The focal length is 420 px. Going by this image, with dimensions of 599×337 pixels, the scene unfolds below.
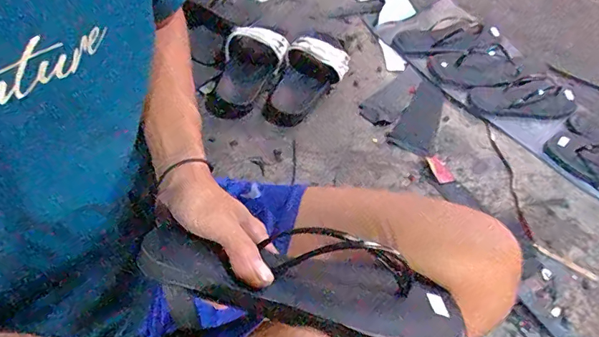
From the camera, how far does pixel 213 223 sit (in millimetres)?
310

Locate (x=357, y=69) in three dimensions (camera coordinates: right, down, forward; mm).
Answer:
(122, -208, 892)

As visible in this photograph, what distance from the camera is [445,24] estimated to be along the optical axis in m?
0.99

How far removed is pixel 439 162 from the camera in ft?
2.51

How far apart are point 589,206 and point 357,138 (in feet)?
1.41

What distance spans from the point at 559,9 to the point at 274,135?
1.00m

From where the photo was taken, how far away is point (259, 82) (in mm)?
808

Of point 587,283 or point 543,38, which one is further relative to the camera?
point 543,38

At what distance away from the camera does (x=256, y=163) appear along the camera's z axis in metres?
0.72

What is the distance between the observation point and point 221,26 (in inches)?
33.00

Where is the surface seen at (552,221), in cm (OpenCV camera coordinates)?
(44.3, 9.3, 73.8)

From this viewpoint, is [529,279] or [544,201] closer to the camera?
[529,279]

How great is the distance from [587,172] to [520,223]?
0.642 feet

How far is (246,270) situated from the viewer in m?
0.29

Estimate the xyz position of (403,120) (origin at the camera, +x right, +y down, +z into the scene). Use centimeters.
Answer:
(20.3, -9.3, 82.5)

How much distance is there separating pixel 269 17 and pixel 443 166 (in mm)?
534

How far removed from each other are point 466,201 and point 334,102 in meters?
0.30

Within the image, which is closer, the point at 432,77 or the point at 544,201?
the point at 544,201

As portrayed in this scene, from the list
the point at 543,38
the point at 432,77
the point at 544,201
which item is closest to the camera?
the point at 544,201

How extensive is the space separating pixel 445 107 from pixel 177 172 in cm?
66.2

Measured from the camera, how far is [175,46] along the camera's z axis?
1.326 feet

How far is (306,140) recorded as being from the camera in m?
0.76

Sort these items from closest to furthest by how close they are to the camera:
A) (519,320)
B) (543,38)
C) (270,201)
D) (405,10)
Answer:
(270,201) < (519,320) < (405,10) < (543,38)
